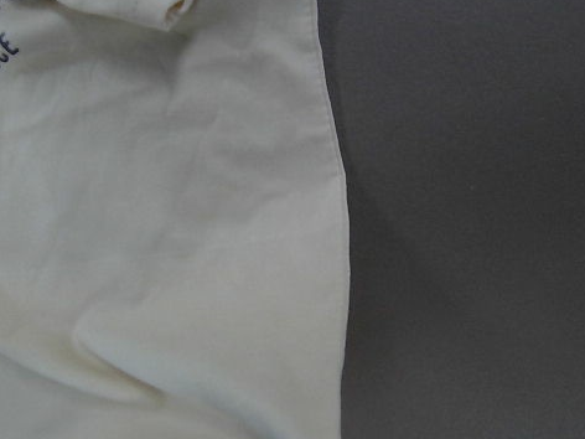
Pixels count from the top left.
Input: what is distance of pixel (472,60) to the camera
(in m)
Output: 0.231 m
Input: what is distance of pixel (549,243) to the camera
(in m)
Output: 0.233 m
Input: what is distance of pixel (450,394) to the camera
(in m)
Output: 0.242 m
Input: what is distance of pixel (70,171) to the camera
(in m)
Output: 0.250 m
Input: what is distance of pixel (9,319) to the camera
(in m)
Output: 0.255 m
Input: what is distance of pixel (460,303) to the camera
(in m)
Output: 0.239 m
